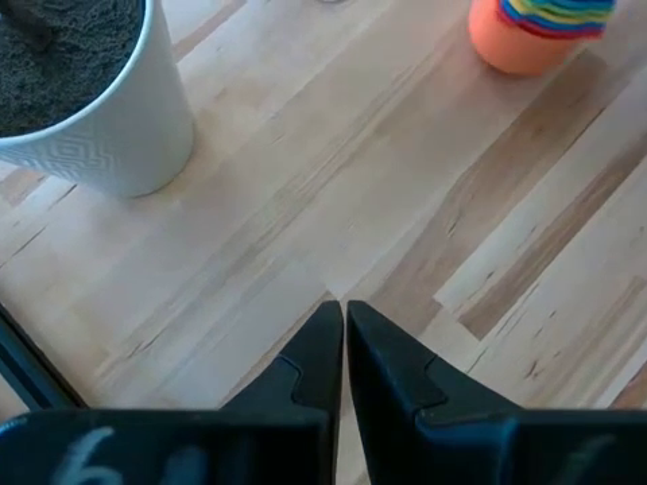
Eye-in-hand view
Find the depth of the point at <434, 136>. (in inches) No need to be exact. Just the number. 13
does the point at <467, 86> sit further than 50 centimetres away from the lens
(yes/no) No.
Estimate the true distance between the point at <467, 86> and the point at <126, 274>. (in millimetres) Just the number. 294
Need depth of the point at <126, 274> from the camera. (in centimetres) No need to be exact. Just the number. 31
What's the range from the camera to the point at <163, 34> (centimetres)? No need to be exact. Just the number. 22
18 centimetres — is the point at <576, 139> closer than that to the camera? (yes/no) No.
